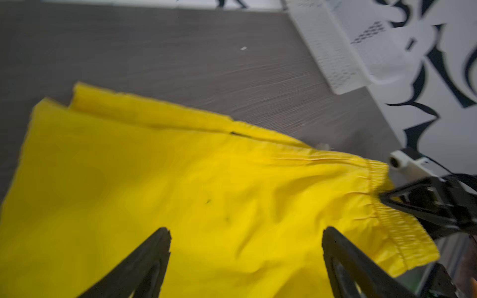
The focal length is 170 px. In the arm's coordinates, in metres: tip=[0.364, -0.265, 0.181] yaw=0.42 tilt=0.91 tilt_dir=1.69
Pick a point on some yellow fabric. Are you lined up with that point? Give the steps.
Yellow fabric: at (131, 165)
Going straight down, the gripper lands at: (199, 226)
Gap right in the image: about -0.098 m
Gap up in the image: about 0.073 m
Image right, in the arm's axes = (cos(yaw), sin(yaw)) = (cos(0.42), sin(0.42)) = (0.913, 0.408)
Image up, in the arm's axes = (-sin(yaw), cos(yaw)) = (-0.408, 0.913)
Move = gap right * image right + gap up * image up = -0.098 * (0.913, 0.408) + 0.073 * (-0.408, 0.913) = (-0.119, 0.027) m
Goal = tip + move = (0.364, -0.265) + (-0.119, 0.027) = (0.245, -0.238) m
Distance to move = sqrt((-0.119)^2 + 0.027^2) = 0.122 m
Lined up (within 0.02 m)? 0.122 >= 0.02, so no
